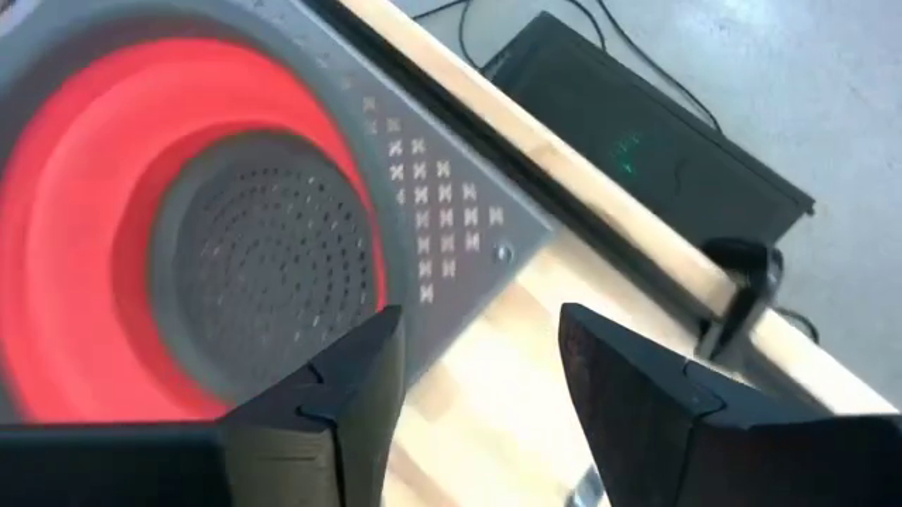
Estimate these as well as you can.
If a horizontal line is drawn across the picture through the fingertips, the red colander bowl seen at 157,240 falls above it.
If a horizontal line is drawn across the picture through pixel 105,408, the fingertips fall above it.
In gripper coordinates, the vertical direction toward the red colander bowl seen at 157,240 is down.
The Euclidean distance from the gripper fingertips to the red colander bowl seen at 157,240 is 8.1 in.
